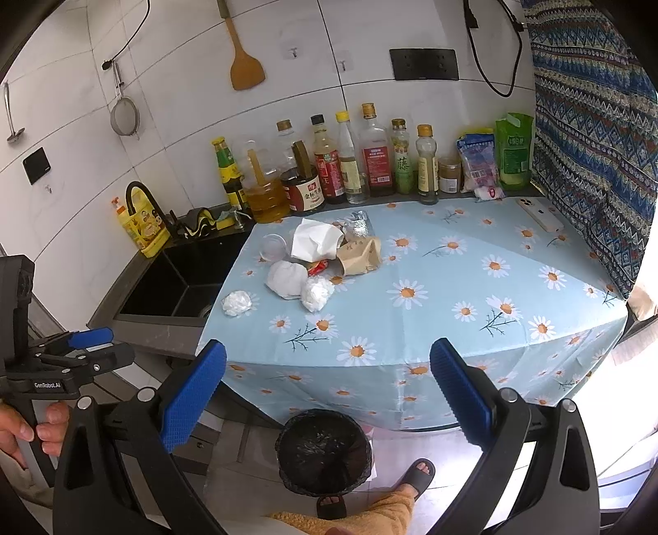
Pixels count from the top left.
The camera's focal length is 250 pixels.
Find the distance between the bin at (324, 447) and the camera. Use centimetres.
Approximately 62.8 centimetres

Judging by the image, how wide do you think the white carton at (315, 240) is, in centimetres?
Approximately 8.4 centimetres

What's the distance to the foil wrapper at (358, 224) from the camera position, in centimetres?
Approximately 45.7 centimetres

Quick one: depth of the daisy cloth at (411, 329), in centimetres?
Approximately 35.7 centimetres

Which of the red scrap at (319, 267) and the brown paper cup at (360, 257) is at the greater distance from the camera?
The red scrap

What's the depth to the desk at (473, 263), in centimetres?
Approximately 41.7 centimetres

